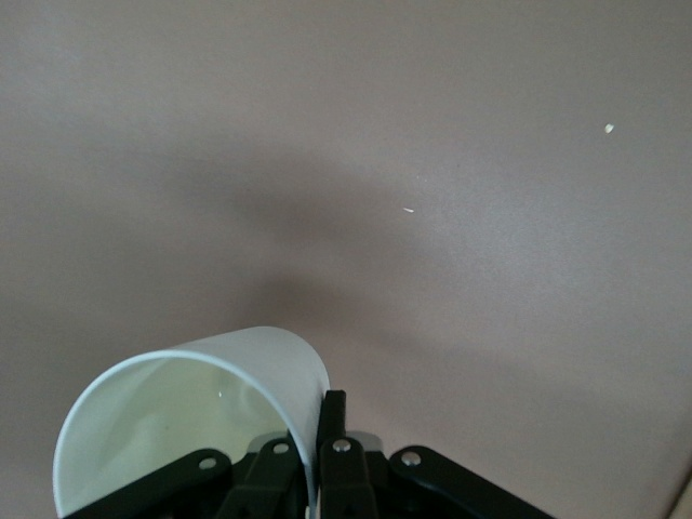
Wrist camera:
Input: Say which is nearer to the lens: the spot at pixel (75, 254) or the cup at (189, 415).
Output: The cup at (189, 415)
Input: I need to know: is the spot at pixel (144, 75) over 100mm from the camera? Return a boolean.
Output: True
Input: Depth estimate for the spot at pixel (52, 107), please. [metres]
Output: 0.278m
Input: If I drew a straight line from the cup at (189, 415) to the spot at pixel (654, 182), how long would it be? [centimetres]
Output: 28.5cm
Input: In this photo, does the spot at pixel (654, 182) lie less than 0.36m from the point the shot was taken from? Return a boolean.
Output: True
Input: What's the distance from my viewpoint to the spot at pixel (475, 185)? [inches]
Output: 10.2in
